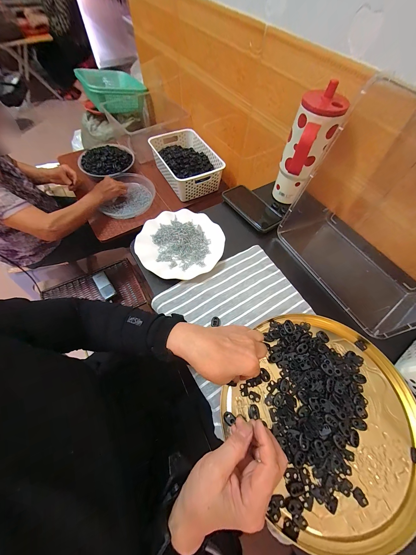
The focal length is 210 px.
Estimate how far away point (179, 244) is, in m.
0.450
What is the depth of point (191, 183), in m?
0.825
